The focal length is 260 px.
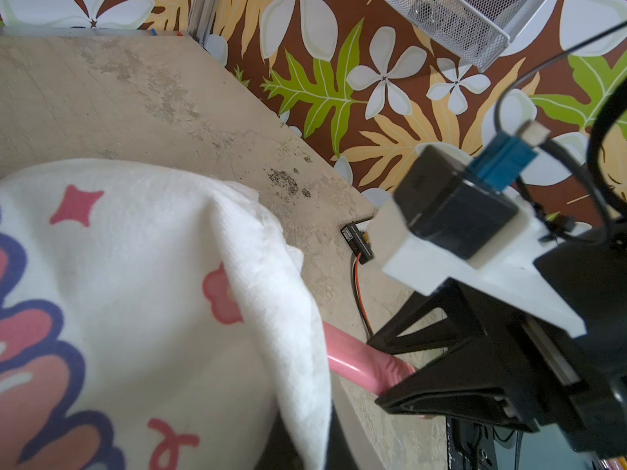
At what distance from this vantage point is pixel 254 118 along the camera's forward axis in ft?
1.637

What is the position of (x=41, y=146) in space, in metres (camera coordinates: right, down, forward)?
(-0.266, -0.082, 0.250)

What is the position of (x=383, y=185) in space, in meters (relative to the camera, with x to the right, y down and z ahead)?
(0.165, -0.111, 0.628)

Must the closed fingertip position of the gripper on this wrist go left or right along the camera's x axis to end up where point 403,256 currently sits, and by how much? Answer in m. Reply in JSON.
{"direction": "right", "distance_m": 0.035}

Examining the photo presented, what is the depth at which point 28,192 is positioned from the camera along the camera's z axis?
0.294ft

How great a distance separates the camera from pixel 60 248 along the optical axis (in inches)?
3.56

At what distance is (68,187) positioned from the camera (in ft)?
0.301

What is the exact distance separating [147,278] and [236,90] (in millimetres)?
516

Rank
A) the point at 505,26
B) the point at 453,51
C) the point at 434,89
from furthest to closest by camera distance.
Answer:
the point at 434,89, the point at 505,26, the point at 453,51

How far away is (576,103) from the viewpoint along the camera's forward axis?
1.415 ft

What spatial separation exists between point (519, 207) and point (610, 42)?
0.525 m

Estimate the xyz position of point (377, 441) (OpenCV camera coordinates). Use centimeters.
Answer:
(6.9, 21.0, 29.0)

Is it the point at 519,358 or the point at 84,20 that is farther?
the point at 84,20

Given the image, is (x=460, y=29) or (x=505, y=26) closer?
(x=460, y=29)

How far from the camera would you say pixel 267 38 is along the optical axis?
0.555m

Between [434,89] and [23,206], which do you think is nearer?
[23,206]

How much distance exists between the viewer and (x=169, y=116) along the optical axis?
37.1 centimetres

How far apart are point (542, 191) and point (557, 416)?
0.544 metres

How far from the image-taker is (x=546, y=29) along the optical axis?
0.400m

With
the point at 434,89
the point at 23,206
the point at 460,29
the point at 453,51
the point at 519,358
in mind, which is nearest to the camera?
the point at 23,206

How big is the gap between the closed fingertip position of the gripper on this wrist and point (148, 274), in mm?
68

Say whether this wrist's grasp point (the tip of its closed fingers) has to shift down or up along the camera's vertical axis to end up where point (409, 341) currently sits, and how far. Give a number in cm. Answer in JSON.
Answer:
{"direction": "down", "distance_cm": 2.3}

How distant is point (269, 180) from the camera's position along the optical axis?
421 millimetres

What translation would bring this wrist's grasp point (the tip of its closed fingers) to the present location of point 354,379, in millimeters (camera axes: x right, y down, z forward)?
(27, 34, 67)

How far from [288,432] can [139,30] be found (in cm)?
64.6

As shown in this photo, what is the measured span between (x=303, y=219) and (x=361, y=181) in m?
0.283

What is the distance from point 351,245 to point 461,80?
0.340 meters
